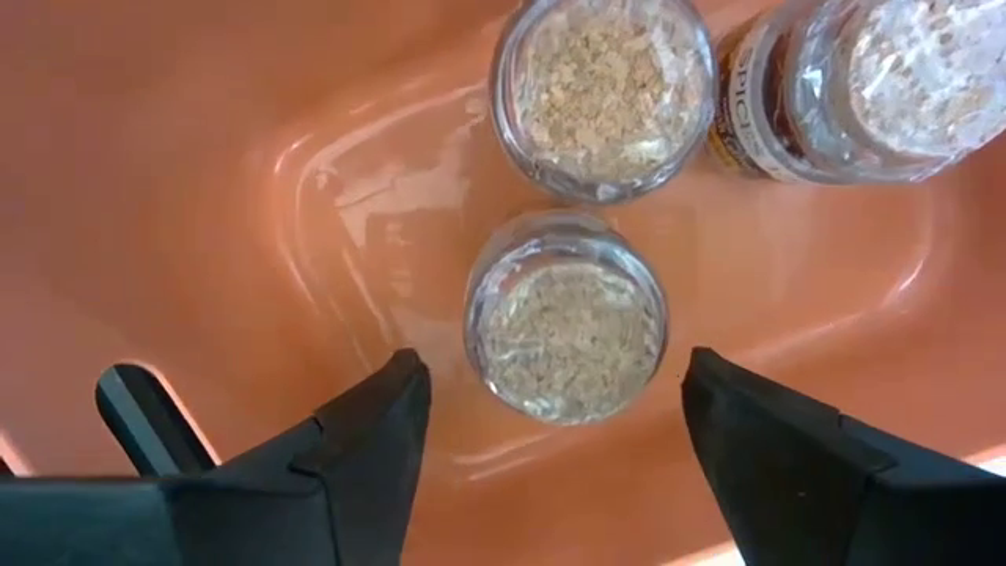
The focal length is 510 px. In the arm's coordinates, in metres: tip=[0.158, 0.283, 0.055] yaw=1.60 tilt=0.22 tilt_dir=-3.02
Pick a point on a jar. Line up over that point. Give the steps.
Jar: at (566, 319)
Where the gripper would land: (554, 376)
Gap right in the image ~ 0.000 m
Gap up in the image ~ 0.016 m
Image right, in the arm's axes = (cos(yaw), sin(yaw)) = (cos(1.60), sin(1.60)) = (-0.029, 1.000)
Image up, in the arm's axes = (-sin(yaw), cos(yaw)) = (-1.000, -0.029)
Move = gap right * image right + gap up * image up = 0.000 * (-0.029, 1.000) + 0.016 * (-1.000, -0.029) = (-0.016, 0.000) m
New position = tip + move = (0.158, 0.283) + (-0.016, 0.000) = (0.142, 0.283) m
Distance to move = sqrt((-0.016)**2 + 0.000**2) = 0.016 m
Lined up already (within 0.02 m)? 0.016 < 0.02, so yes
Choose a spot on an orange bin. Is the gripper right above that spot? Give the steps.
Orange bin: at (190, 189)
Where the gripper would land: (554, 376)
Gap right in the image ~ -0.082 m
Gap up in the image ~ 0.040 m
Image right, in the arm's axes = (cos(yaw), sin(yaw)) = (cos(1.60), sin(1.60)) = (-0.029, 1.000)
Image up, in the arm's axes = (-sin(yaw), cos(yaw)) = (-1.000, -0.029)
Move = gap right * image right + gap up * image up = -0.082 * (-0.029, 1.000) + 0.040 * (-1.000, -0.029) = (-0.038, -0.083) m
New position = tip + move = (0.158, 0.283) + (-0.038, -0.083) = (0.120, 0.200) m
Distance to move = sqrt((-0.038)**2 + (-0.083)**2) = 0.091 m
Lined up (within 0.02 m)? 0.091 >= 0.02, so no
